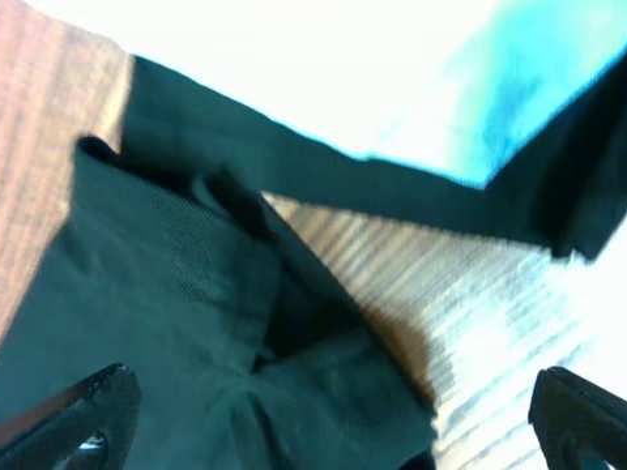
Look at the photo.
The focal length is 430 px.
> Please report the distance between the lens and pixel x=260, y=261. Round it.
About 0.15 meters from the camera.
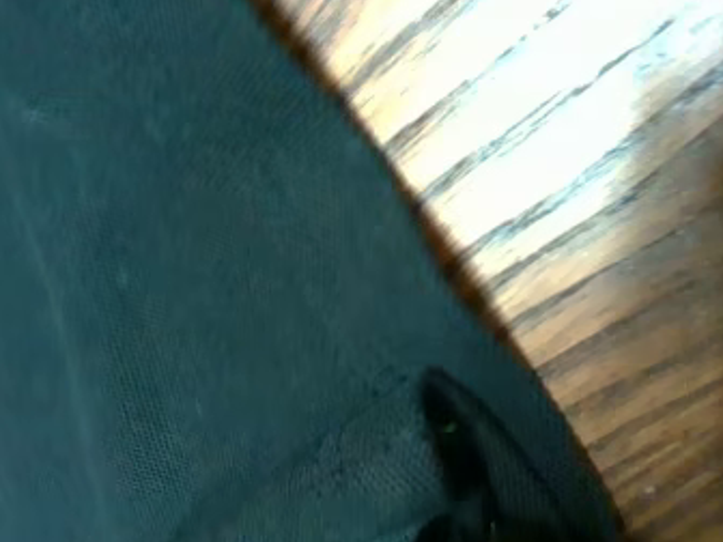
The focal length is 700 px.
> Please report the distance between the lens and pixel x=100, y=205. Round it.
About 0.12 meters from the camera.
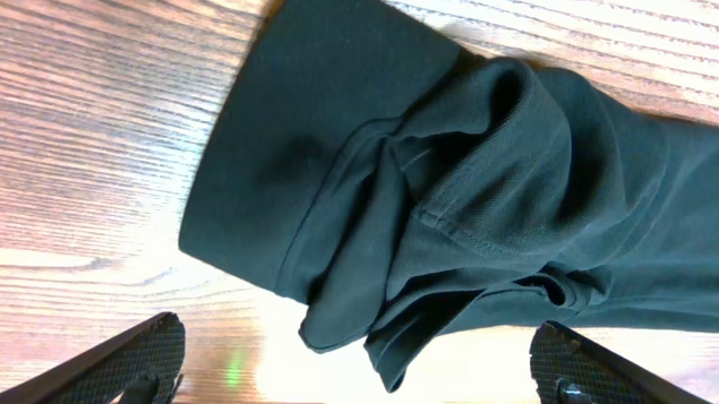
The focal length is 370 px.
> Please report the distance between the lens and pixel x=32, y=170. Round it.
About 0.17 meters from the camera.
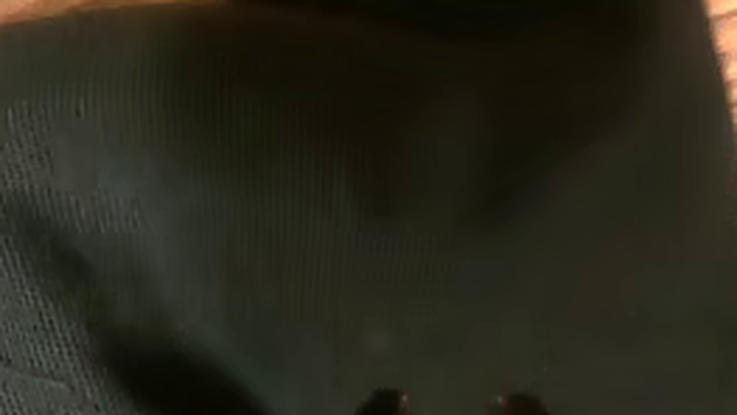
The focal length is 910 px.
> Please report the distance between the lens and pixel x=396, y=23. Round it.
About 0.14 meters from the camera.
